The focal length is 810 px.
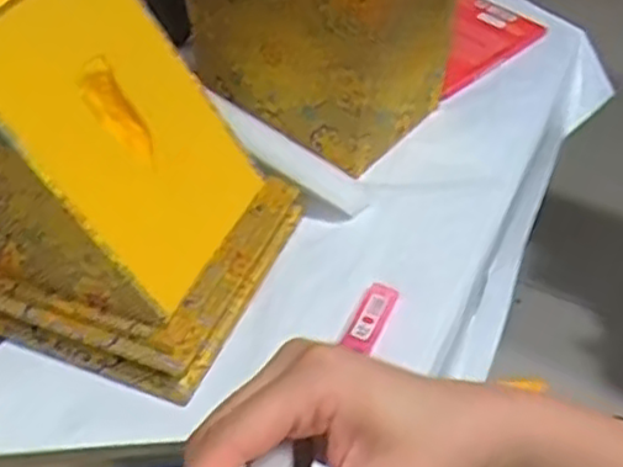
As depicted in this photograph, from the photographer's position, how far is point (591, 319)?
1.502 metres

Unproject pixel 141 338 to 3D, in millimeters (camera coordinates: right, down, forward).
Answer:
(-107, 66, 519)

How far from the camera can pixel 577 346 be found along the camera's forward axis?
1.521 m

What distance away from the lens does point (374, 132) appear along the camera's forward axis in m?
0.668

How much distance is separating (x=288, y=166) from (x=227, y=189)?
72 mm

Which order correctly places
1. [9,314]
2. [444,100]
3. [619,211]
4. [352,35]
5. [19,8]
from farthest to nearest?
1. [619,211]
2. [444,100]
3. [352,35]
4. [9,314]
5. [19,8]

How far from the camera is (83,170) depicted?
0.517 meters

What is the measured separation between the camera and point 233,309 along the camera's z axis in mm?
569

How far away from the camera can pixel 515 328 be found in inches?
60.14

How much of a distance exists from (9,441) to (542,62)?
0.625 metres

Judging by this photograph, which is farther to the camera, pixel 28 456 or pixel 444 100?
pixel 444 100

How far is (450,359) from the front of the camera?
2.071 ft

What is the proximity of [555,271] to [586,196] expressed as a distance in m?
0.169

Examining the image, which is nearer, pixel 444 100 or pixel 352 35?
pixel 352 35

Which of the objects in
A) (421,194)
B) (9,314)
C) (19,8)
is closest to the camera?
(19,8)

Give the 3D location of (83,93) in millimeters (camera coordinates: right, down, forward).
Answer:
(-142, -88, 512)

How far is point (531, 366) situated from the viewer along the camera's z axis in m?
1.374

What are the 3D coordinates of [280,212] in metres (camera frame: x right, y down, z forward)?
(-0.023, -0.016, 0.621)

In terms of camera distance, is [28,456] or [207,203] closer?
[28,456]

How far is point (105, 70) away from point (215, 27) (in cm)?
18.3

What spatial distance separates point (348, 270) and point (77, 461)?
24.9 cm

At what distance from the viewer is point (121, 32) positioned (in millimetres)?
524

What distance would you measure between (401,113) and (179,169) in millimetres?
235
